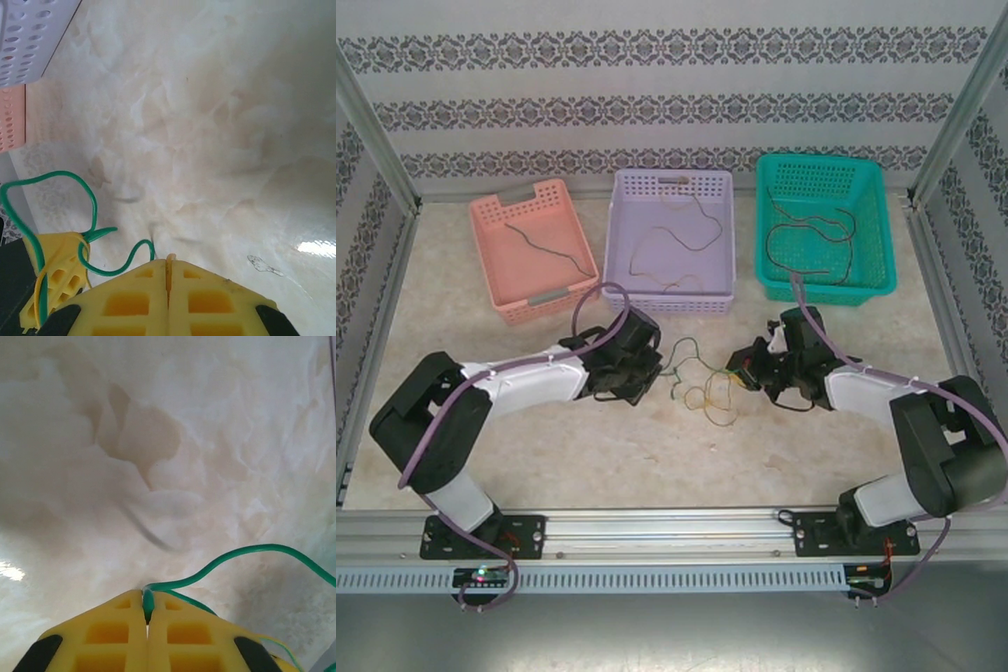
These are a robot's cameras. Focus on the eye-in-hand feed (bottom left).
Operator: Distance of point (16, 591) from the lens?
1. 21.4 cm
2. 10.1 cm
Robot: 2
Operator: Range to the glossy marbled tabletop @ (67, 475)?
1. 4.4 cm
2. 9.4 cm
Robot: 2
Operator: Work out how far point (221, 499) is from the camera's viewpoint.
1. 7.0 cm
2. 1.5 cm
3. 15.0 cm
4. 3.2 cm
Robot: 3
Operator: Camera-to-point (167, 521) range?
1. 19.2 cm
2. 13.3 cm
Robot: 2
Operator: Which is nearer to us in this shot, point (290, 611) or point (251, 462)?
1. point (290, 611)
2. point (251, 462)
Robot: 2
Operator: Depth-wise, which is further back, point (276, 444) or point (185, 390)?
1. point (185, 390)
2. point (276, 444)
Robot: 2
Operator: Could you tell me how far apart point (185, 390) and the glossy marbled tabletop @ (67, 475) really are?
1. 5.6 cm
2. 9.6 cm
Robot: 1
